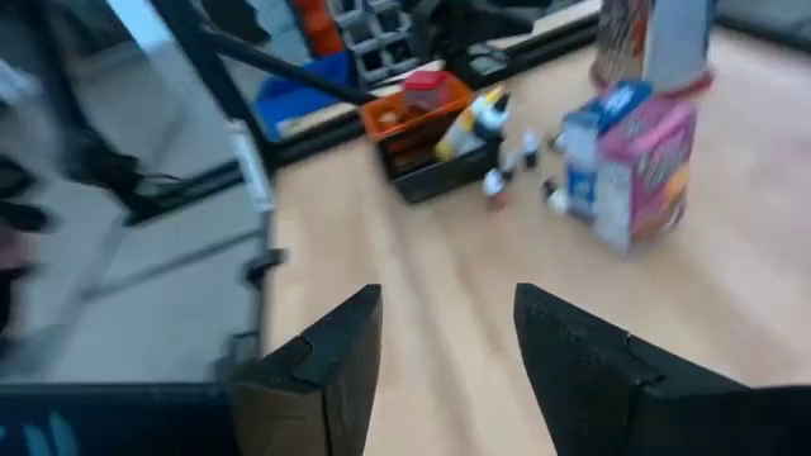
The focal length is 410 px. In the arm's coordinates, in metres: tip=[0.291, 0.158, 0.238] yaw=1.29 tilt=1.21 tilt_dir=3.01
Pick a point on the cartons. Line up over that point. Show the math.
Cartons: at (634, 151)
Spot straight below the gripper: below the image
Error right in the image ≈ 0.125 m
Error up in the image ≈ 0.203 m
Image right, in the arm's axes = (cos(yaw), sin(yaw)) = (cos(1.29), sin(1.29)) = (0.277, 0.961)
Image up, in the arm's axes = (-sin(yaw), cos(yaw)) = (-0.961, 0.277)
Move = error right × image right + error up × image up = 0.125 × (0.277, 0.961) + 0.203 × (-0.961, 0.277) = (-0.160, 0.176) m
Target = tip + move = (0.291, 0.158) + (-0.160, 0.176) = (0.131, 0.334) m
Distance to move = √((-0.160)² + 0.176²) = 0.238 m
Lined up before moving (within 0.02 m)? 0.238 ≥ 0.02, so no
